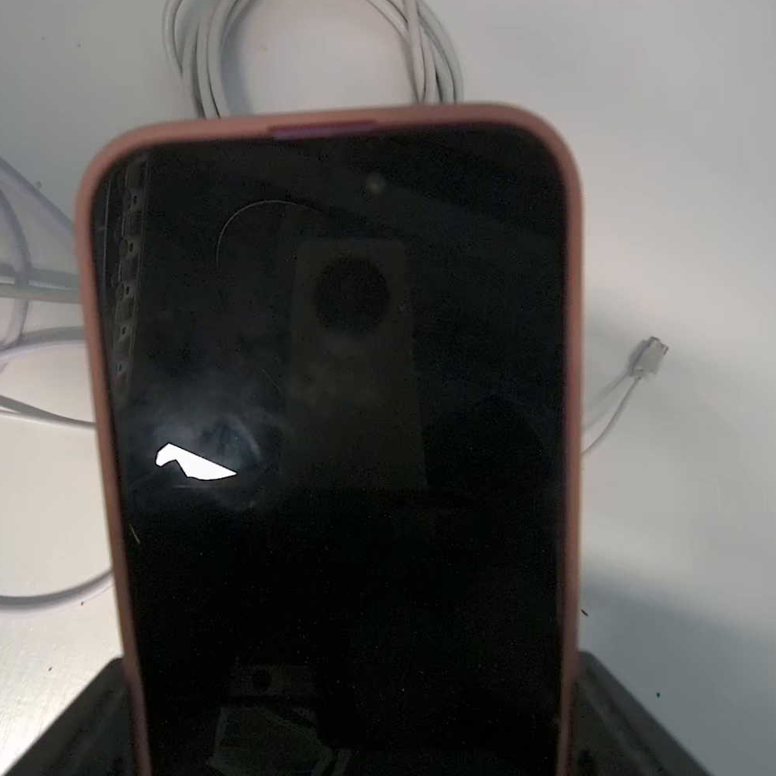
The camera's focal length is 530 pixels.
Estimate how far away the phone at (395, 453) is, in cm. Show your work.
True span ≈ 6.8 cm
Edge pixels: (100, 453), (579, 453)
Apparent span = 579 - 100 = 479 px
Distance from the camera = focal length * true span / apparent span = 530 * 6.8 / 479 = 7.5 cm
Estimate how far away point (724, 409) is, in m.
0.286
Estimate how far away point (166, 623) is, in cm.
7.8
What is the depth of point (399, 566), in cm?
7.6
